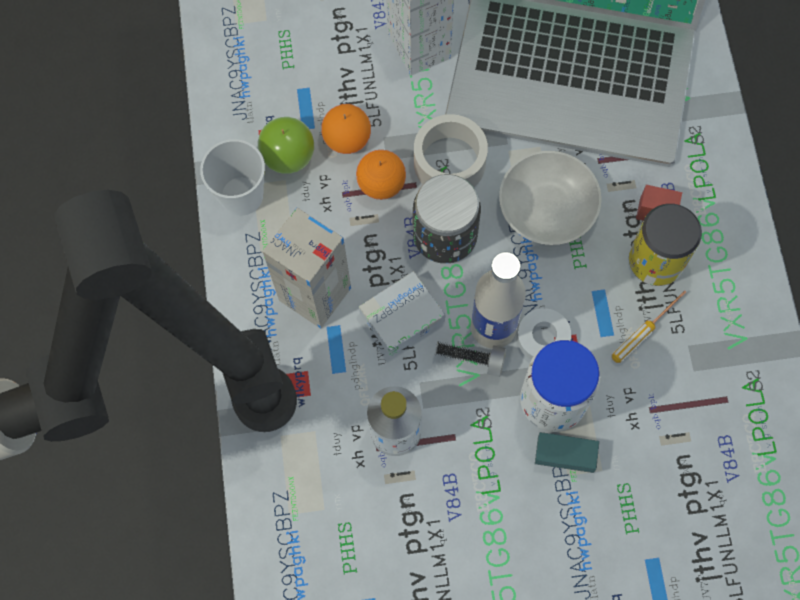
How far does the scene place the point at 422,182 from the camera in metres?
1.659

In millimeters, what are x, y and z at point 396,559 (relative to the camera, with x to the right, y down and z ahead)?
(-4, 318, 1506)

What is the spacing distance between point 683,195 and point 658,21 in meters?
0.259

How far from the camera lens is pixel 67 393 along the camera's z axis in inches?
43.44

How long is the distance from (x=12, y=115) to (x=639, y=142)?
140.0 cm

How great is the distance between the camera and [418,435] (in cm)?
151.3

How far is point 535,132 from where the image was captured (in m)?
1.673

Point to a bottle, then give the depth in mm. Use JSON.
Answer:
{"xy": [498, 303], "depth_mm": 1440}

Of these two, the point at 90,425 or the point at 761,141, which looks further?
the point at 761,141

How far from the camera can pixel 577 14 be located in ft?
5.678

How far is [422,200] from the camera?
1.538m

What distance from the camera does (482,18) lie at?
1.731m

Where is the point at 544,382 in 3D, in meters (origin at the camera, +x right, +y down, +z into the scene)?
(0.168, 0.096, 1.433)

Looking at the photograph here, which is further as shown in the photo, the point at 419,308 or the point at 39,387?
the point at 419,308

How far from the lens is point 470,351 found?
5.137ft

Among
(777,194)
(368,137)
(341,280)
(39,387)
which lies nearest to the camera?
(39,387)

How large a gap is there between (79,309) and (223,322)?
0.238 metres

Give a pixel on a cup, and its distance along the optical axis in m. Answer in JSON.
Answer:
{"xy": [234, 175], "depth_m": 1.660}

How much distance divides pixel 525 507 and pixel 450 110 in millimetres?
548
